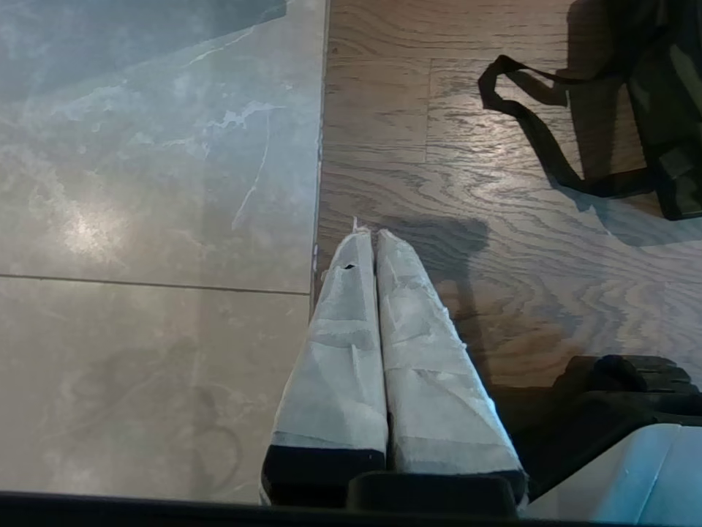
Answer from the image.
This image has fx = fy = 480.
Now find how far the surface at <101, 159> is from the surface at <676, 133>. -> About 0.665 m
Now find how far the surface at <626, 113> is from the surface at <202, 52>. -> About 0.528 m
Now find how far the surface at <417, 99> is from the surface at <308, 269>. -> About 0.250 m
